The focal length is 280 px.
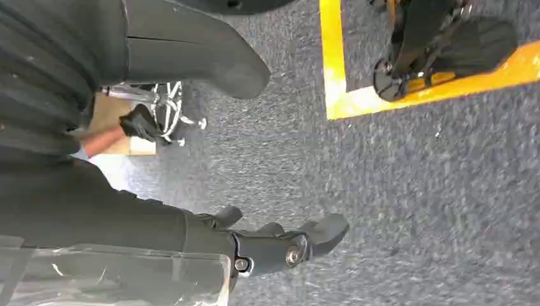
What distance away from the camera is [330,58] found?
2.300 feet

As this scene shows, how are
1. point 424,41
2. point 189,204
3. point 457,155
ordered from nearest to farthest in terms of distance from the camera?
point 424,41 < point 457,155 < point 189,204

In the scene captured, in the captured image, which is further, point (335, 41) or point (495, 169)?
point (335, 41)

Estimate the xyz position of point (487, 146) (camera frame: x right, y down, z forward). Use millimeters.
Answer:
(380, -11, 478)

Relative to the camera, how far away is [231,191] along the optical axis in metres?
0.98

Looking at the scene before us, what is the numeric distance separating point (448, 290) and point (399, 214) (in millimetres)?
158

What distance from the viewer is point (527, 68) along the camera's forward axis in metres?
0.44

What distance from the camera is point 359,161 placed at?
25.48 inches

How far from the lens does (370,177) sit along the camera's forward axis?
0.63 metres

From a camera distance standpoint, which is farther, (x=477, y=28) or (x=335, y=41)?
(x=335, y=41)

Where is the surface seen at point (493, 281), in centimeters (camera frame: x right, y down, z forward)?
(38.3, 22.1, 46.6)

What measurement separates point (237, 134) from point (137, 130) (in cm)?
53.6

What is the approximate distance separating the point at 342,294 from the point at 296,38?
0.68m

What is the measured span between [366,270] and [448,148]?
32.0 centimetres

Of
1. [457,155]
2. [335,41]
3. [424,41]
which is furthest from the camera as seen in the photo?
[335,41]

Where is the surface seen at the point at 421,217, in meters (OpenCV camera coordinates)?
(0.304, 0.130, 0.549)

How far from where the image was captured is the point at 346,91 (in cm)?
67.3

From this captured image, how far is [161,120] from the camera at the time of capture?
4.105 feet

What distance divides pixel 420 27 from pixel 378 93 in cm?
26.9

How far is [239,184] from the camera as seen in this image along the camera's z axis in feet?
3.12

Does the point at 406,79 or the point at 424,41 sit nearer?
the point at 424,41

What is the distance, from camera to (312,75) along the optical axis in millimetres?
740

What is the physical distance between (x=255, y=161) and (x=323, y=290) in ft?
1.39
